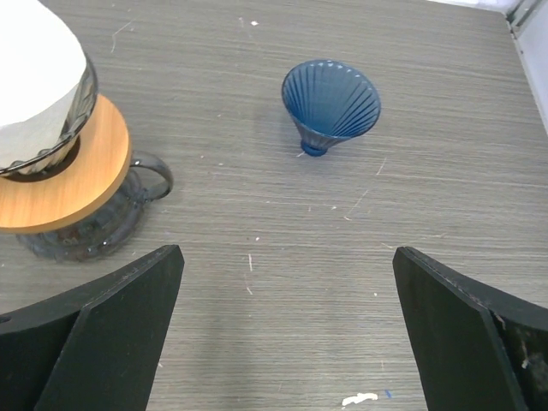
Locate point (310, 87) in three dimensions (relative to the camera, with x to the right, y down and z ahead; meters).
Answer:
(0.038, -0.120, 0.377)

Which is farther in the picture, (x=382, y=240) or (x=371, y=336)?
(x=382, y=240)

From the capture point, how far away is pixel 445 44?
0.522m

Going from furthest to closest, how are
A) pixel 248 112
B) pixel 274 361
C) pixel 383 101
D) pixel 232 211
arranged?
1. pixel 383 101
2. pixel 248 112
3. pixel 232 211
4. pixel 274 361

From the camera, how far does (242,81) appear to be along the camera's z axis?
448mm

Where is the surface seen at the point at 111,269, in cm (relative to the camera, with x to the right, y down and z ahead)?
(-14.3, 5.7, 33.4)

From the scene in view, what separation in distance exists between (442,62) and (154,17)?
1.274 ft

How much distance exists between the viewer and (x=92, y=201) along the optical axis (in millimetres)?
247

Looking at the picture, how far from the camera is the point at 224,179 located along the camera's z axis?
15.20 inches

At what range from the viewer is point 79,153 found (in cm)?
26.0

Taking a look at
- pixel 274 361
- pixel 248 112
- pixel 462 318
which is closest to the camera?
pixel 462 318

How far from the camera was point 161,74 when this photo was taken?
1.436 ft

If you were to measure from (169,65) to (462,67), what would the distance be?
1.291ft

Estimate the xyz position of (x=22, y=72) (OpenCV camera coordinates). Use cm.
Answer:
(-12.6, -6.7, 19.2)

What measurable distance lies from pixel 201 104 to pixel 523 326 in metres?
0.406

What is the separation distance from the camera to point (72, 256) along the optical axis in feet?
1.039

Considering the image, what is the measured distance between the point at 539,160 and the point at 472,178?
108 millimetres

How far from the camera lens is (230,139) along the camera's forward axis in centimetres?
40.9

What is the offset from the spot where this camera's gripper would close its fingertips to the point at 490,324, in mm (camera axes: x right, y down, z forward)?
(42, 6, -73)

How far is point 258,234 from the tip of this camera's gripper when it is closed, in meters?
0.215

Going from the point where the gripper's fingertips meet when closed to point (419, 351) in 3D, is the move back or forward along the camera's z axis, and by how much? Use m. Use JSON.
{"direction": "back", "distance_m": 0.030}

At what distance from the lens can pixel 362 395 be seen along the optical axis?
308mm

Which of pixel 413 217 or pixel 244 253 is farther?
pixel 413 217

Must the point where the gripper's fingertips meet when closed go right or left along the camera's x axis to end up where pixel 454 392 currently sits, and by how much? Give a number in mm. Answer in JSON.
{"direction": "right", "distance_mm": 43}

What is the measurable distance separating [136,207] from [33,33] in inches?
6.34

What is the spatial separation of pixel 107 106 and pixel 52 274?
0.156 m

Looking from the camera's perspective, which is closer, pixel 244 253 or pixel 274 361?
pixel 274 361
